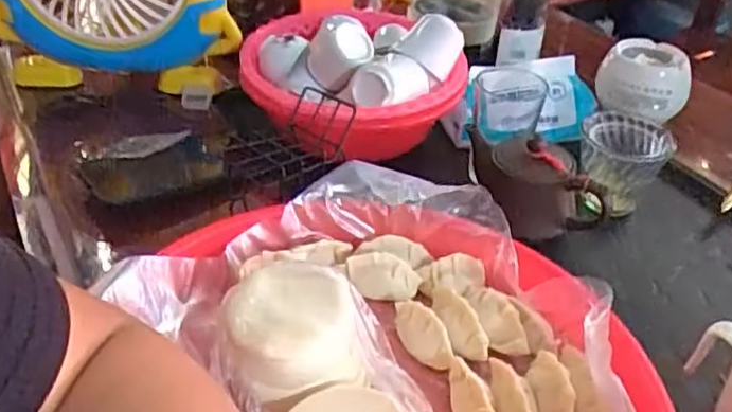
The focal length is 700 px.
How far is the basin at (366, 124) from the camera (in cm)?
70.4
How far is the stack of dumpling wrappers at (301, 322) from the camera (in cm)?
42.5
